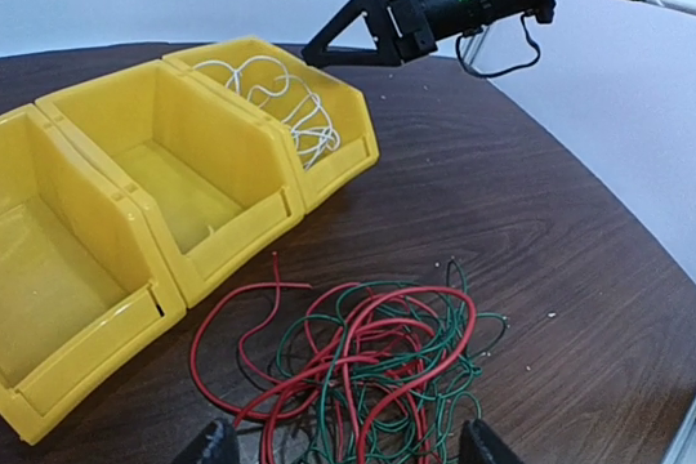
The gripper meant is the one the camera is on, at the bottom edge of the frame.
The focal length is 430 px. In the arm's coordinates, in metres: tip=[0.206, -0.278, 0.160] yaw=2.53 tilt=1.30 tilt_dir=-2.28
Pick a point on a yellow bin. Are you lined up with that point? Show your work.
Yellow bin: pixel (337, 166)
Going straight down, the gripper lands: below the image
Gap right in the image ≈ 0.025 m
Gap up in the image ≈ 0.264 m
Image right, in the arm's axes = (cos(yaw), sin(yaw)) = (cos(2.53), sin(2.53)) = (-0.819, 0.574)
Image up, in the arm's axes = (-sin(yaw), cos(yaw)) = (-0.574, -0.819)
Move = gap right × image right + gap up × image up = 0.025 × (-0.819, 0.574) + 0.264 × (-0.574, -0.819) = (-0.172, -0.202) m
Goal = tip + move = (0.206, -0.278) + (-0.172, -0.202) = (0.034, -0.480) m
Length of the move = √((-0.172)² + (-0.202)²) = 0.265 m
Lined up (within 0.02 m)? 0.265 ≥ 0.02, so no
